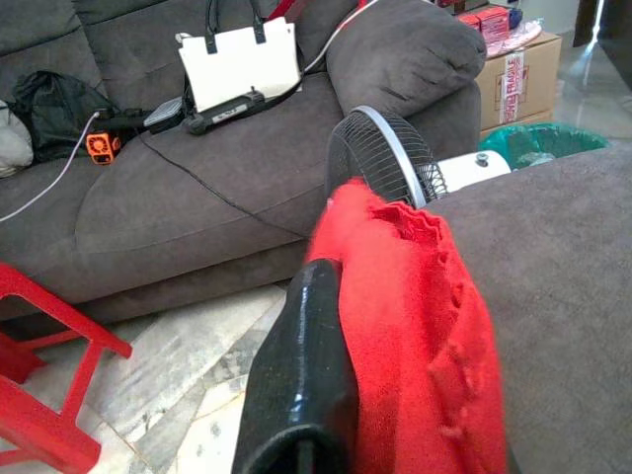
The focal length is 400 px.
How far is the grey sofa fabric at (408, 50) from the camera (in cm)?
74.6
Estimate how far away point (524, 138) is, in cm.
91.8
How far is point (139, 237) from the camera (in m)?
0.867
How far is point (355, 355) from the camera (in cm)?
6.1
